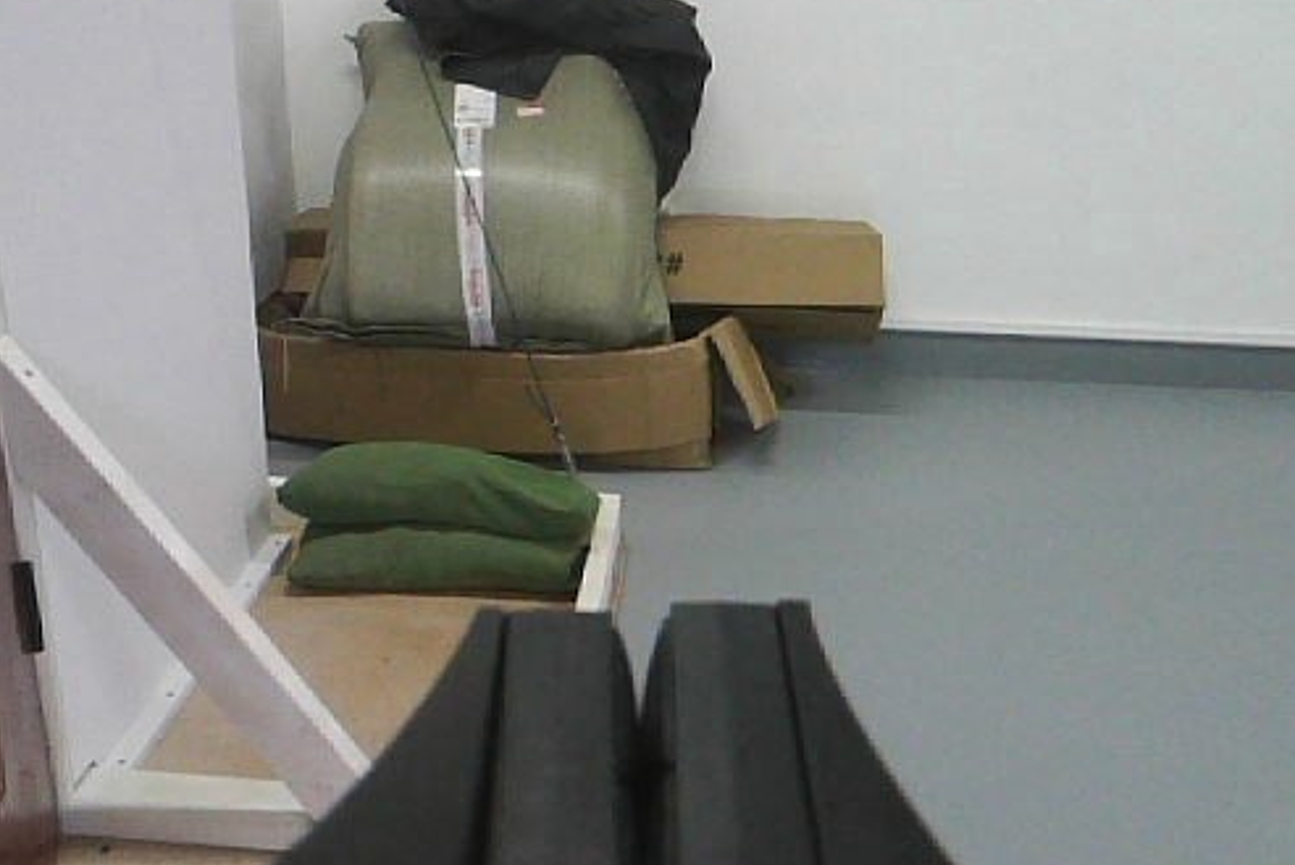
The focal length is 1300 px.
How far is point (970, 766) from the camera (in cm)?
160.9
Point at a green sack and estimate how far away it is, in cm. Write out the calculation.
Position in the image: (374, 482)
Edge pixels: (291, 477), (597, 500)
Span in pixels = sqrt((597 - 291)^2 + (500 - 477)^2) = 307 px
Real span ≈ 45.3 cm
Distance from the camera = focal length * real span / span in pixels = 1300 * 45.3 / 307 = 191.8 cm
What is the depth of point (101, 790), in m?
1.457
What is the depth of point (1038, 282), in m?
2.809
